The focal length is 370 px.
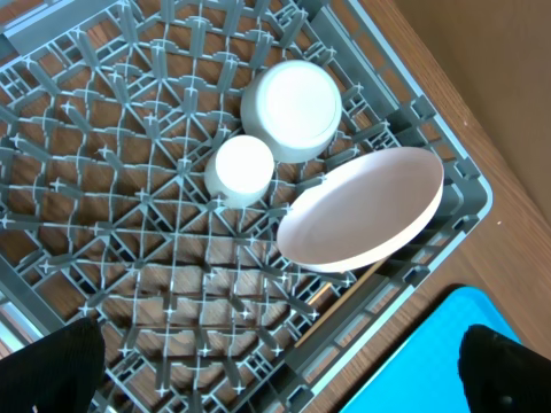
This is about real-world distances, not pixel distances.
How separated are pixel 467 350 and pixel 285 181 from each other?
39.4 centimetres

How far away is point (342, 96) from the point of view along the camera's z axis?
1.627 feet

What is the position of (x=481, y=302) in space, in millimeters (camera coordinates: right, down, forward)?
(310, 145, 551)

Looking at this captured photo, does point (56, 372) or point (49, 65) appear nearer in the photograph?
point (56, 372)

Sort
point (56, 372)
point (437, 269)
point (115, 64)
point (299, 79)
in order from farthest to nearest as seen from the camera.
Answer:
point (437, 269) → point (115, 64) → point (299, 79) → point (56, 372)

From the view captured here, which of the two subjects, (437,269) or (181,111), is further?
(437,269)

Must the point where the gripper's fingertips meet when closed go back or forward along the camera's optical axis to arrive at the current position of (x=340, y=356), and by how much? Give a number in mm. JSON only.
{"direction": "forward", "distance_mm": 298}

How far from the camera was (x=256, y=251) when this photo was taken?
0.469m

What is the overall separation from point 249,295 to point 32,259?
0.810 ft

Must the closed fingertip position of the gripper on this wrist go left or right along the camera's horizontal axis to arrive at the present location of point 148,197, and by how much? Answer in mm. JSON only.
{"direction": "left", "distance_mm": 149}

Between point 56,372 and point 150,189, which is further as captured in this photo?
point 150,189

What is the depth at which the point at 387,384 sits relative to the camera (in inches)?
20.13

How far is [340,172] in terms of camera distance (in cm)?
46.1

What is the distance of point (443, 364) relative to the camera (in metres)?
0.536

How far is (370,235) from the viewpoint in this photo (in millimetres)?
341

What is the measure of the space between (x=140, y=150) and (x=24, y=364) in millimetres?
410

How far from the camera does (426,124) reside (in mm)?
457

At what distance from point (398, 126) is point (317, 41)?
0.513ft

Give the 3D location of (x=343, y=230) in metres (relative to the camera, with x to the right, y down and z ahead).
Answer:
(0.069, 0.024, 0.377)

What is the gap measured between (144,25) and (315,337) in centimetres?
43.6

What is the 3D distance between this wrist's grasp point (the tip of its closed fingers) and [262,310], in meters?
0.384

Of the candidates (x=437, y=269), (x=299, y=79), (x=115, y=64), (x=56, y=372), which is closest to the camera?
(x=56, y=372)

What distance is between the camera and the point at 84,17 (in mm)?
438

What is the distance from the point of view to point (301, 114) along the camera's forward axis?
40.2 centimetres

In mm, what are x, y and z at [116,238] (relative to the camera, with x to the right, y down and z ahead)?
(-183, 36, 431)

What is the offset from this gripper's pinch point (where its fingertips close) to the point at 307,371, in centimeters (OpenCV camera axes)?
(3.4, 14.8, 31.5)

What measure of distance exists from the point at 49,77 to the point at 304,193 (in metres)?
0.314
